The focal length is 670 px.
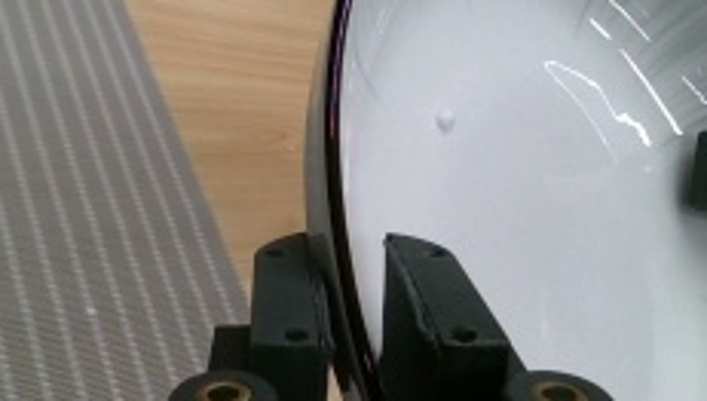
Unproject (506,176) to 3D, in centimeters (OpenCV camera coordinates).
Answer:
(3.8, -0.6, 17.4)

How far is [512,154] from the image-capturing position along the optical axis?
0.177 m

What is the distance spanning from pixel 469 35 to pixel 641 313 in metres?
0.088

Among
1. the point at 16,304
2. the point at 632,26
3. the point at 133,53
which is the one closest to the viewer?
the point at 632,26

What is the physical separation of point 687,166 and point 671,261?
3.1 centimetres

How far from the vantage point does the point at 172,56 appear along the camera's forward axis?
0.392 meters

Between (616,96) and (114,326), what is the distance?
201 mm

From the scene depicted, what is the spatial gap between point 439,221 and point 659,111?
9.3cm

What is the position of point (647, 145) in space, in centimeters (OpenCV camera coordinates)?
(8.5, -1.6, 20.3)

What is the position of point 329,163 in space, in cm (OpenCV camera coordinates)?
(-0.4, -0.5, 9.7)

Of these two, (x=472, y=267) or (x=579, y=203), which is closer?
(x=472, y=267)

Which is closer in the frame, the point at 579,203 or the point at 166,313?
the point at 579,203

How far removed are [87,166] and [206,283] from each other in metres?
0.079

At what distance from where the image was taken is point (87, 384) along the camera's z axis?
0.794 ft

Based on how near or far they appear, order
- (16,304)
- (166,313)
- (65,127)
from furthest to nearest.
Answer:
(65,127) > (166,313) > (16,304)

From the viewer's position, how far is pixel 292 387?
0.075 m

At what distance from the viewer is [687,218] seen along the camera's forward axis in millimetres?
203

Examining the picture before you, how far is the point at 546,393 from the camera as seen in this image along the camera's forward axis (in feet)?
0.237

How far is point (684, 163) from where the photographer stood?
0.208m

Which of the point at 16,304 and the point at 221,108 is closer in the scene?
the point at 16,304

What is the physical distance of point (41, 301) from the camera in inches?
9.88

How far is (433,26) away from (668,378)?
112mm

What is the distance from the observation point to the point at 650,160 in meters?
0.203
